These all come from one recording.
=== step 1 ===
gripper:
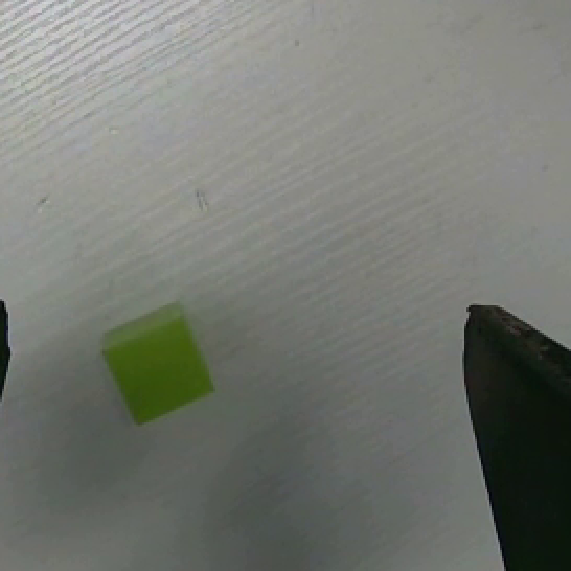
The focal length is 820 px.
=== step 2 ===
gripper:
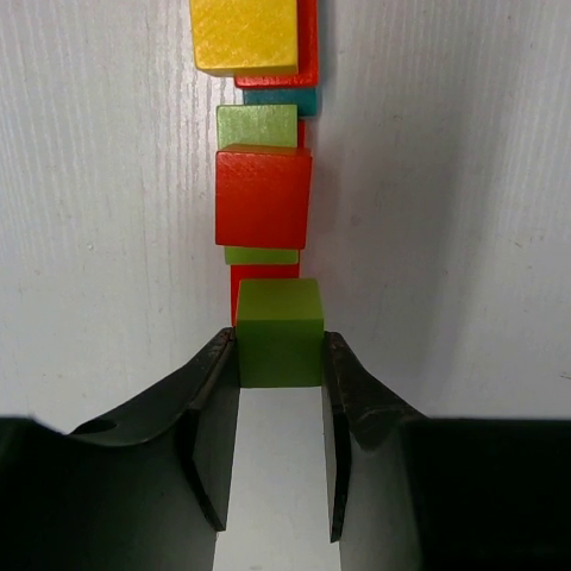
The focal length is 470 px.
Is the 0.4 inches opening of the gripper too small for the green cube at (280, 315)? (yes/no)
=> yes
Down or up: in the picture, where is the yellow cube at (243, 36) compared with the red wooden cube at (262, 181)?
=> up
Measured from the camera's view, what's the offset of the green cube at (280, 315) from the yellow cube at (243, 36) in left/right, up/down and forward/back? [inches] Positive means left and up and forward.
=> 0, -3, 1
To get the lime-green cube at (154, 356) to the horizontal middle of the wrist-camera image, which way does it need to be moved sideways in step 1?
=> right
